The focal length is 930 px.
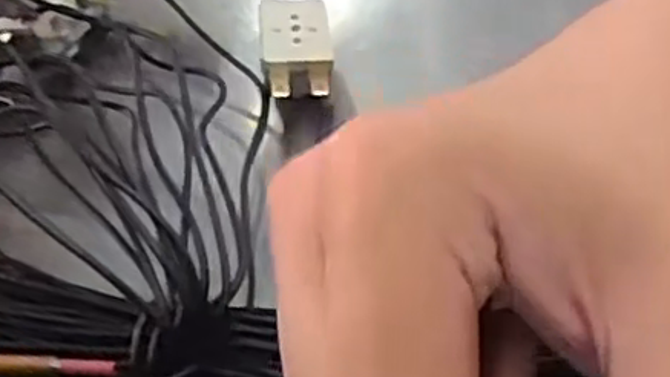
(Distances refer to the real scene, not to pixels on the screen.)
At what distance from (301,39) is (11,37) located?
12.8 cm

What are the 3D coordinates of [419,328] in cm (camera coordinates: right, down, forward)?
(1.2, 2.0, 13.2)

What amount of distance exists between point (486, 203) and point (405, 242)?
0.015 meters

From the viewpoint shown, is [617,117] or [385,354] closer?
[385,354]

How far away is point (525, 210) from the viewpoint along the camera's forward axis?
14.3 cm

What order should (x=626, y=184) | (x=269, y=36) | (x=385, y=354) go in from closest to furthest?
(x=385, y=354) < (x=626, y=184) < (x=269, y=36)

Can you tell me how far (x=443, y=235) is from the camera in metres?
0.137

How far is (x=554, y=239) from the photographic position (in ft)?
0.475

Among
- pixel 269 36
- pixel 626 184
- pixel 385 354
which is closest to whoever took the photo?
pixel 385 354

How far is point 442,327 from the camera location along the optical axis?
13.4 centimetres

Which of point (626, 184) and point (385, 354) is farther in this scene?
point (626, 184)

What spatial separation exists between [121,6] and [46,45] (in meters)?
0.041

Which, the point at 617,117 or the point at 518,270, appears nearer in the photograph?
the point at 518,270

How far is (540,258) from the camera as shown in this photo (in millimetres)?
145

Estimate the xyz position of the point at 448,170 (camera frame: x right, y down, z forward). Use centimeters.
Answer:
(1.7, -0.3, 14.2)

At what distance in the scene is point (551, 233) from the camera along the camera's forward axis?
0.474 feet

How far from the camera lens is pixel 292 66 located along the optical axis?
348 millimetres

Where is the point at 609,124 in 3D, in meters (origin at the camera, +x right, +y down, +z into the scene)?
(0.048, -0.011, 0.164)

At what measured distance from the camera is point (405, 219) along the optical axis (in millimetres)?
136

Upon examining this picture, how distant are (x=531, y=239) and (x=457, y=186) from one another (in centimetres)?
1.5

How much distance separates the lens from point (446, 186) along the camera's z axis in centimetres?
14.0
